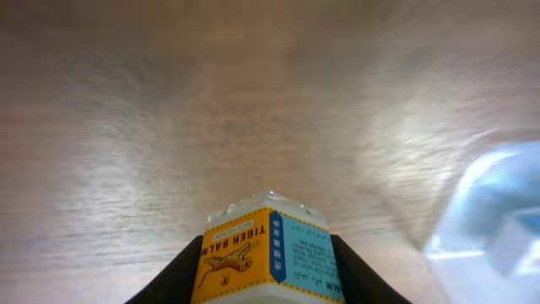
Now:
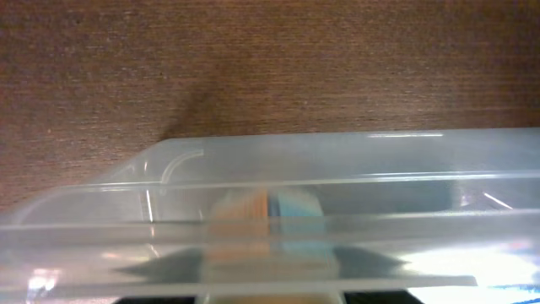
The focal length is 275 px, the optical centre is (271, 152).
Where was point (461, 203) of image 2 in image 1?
out of view
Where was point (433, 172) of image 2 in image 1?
out of view
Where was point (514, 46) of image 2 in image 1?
out of view
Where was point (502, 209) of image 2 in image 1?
out of view
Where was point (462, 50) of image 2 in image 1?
out of view
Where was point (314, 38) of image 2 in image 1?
out of view
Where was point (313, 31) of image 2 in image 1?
out of view
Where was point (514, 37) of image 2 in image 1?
out of view
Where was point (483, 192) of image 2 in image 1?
out of view
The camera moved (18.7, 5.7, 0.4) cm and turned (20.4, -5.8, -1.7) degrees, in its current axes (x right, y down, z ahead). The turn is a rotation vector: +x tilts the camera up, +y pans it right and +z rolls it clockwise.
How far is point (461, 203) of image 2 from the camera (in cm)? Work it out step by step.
Same point in image 1: out of view, so can't triangulate
Depth: about 13.9 cm
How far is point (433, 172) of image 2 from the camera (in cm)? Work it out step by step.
Same point in image 1: out of view, so can't triangulate
Depth: about 13.5 cm
